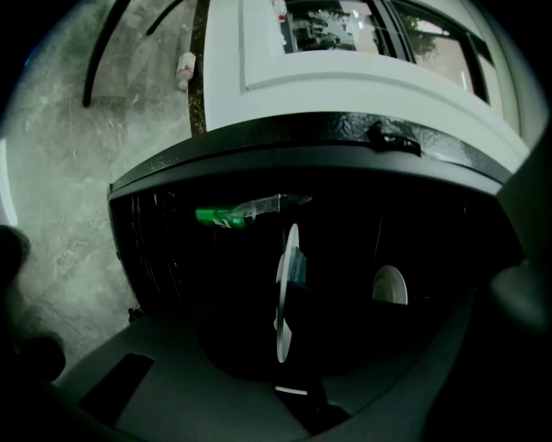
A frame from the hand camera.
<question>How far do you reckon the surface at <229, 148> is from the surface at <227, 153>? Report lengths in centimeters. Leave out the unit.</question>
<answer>0.3</answer>
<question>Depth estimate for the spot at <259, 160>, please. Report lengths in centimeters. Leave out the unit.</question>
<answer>7.2</answer>
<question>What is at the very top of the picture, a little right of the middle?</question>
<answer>A window with a white frame</answer>
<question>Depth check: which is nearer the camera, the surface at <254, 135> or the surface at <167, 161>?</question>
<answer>surface at <254, 135></answer>
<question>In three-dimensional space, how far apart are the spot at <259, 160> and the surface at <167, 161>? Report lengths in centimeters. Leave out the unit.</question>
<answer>9.0</answer>
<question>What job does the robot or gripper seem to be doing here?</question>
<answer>It seems to be putting items into a dark bin or taking them out.</answer>
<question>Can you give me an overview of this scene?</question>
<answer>A wide, rounded camera view looks down into a large black container with a few items in it, including something bright green and some pale round pieces. Behind it are a white wall and a window, and a grey tiled floor lies to the left. Dark gripper parts show along the lower edge.</answer>
